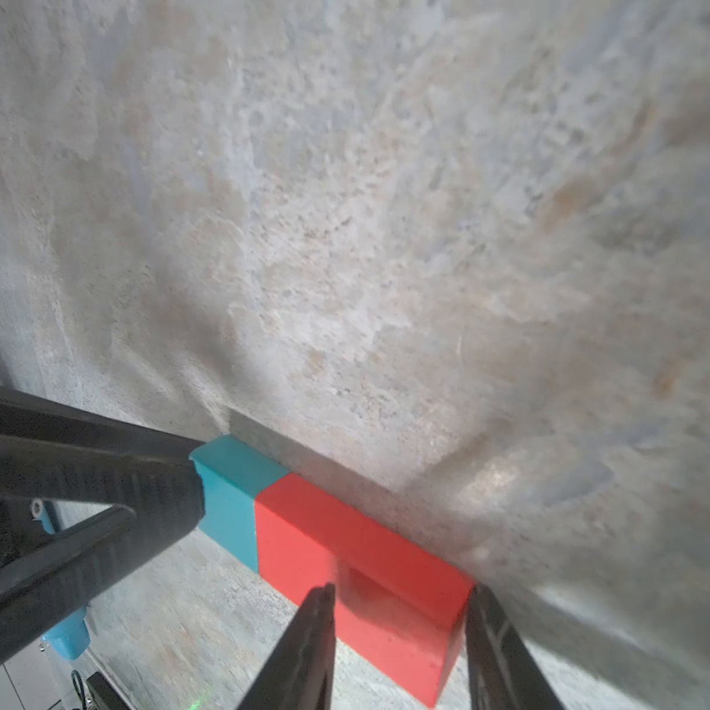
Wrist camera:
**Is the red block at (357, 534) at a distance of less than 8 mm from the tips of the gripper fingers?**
no

